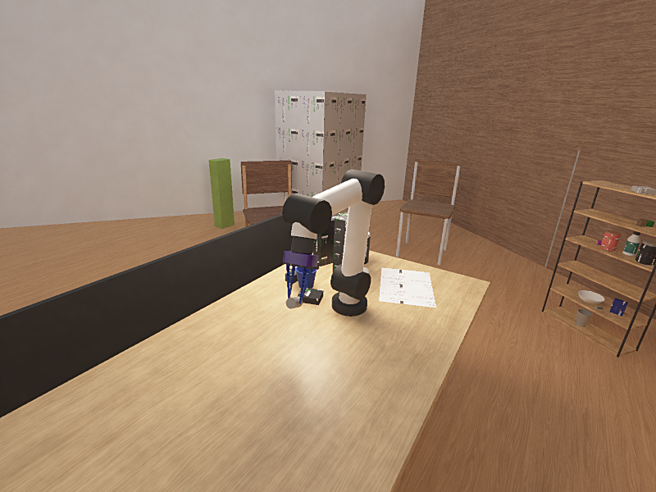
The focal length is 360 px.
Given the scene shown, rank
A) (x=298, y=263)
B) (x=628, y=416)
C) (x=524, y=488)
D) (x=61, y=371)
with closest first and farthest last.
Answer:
1. (x=298, y=263)
2. (x=61, y=371)
3. (x=524, y=488)
4. (x=628, y=416)

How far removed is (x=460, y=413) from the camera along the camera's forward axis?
166.1cm

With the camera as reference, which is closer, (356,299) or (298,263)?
(298,263)

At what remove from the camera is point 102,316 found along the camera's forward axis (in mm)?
1158

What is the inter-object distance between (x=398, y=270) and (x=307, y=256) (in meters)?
0.715

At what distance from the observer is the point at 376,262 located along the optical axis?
167.0cm

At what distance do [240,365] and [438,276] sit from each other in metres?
0.934

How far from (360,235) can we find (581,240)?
1854 millimetres

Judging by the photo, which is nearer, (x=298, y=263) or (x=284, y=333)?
(x=298, y=263)

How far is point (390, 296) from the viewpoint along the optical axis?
1.385 meters

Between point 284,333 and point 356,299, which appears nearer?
point 284,333

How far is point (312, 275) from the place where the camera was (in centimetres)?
139.3

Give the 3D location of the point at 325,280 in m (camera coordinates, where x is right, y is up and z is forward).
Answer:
(-0.009, -0.145, 1.487)

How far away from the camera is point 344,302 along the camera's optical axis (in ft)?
4.136

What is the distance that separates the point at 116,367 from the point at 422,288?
1088 mm

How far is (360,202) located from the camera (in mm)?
1142

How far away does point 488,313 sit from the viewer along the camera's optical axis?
2.467 metres

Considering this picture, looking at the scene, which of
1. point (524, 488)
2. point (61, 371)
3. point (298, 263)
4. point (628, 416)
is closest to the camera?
point (298, 263)

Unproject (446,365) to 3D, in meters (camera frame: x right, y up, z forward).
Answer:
(0.342, -0.344, 1.030)

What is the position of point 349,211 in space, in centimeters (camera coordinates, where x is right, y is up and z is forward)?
(7.1, 11.2, 117.2)

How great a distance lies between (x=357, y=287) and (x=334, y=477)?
59.5cm

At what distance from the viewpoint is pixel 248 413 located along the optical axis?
850 mm

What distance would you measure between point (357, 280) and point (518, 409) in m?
1.154
